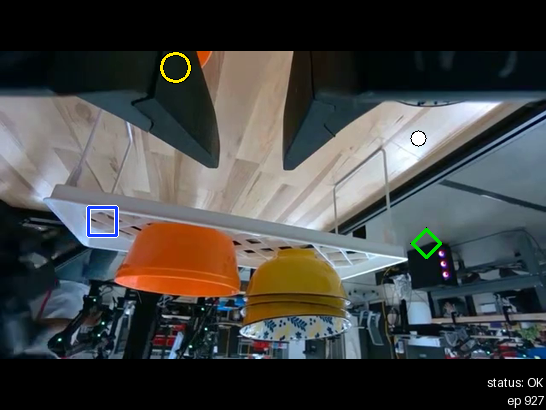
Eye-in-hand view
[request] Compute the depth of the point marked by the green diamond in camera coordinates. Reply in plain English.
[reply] 323.4 centimetres.
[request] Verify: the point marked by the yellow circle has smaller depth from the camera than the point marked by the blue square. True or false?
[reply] true
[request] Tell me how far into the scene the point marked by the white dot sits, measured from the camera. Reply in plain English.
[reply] 35.6 centimetres, roughly.
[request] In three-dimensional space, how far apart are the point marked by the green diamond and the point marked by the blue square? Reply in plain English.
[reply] It's about 361.0 centimetres.
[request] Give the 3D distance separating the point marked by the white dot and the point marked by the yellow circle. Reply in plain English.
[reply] It comes to 36.1 centimetres.
